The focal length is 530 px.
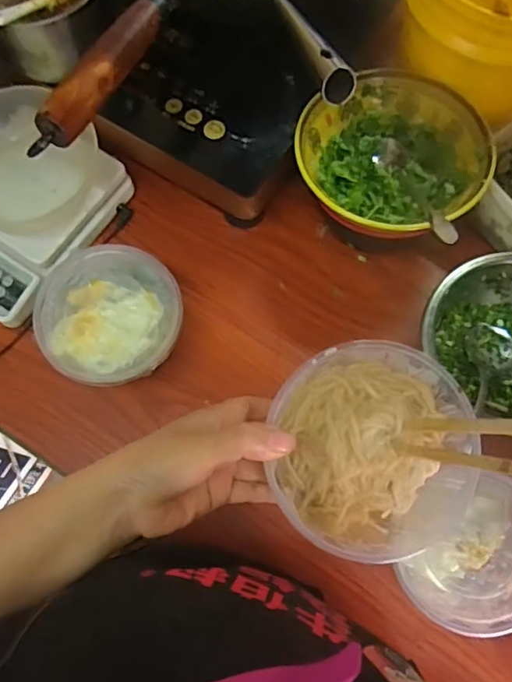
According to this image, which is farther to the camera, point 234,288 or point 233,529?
point 234,288

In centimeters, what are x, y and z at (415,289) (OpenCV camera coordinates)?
(17.9, -5.5, 60.2)

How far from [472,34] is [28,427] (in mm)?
576

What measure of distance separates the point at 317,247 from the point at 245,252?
0.276 ft

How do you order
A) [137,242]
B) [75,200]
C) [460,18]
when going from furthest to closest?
[137,242]
[75,200]
[460,18]

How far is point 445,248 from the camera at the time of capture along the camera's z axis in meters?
0.612

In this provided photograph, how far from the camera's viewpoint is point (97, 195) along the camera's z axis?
2.002 feet

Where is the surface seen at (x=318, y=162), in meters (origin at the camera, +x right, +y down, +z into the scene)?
(0.065, -0.181, 0.574)

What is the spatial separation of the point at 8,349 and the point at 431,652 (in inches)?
21.39

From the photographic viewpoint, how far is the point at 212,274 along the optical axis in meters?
0.629

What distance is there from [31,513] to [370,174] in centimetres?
44.9

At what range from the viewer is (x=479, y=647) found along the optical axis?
0.471 meters

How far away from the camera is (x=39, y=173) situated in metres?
0.621

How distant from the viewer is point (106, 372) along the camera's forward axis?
510 mm

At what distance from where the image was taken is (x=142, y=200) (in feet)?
2.143

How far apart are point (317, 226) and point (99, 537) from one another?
1.443 ft

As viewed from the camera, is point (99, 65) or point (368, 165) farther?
point (368, 165)

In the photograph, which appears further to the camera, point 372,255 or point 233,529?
point 372,255

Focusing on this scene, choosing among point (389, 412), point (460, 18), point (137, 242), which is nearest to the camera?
point (389, 412)

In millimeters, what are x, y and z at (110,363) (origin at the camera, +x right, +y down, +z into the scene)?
(-140, 23, 511)

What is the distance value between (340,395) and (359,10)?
0.513 metres

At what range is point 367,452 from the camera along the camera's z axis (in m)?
0.317

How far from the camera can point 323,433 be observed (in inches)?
13.27
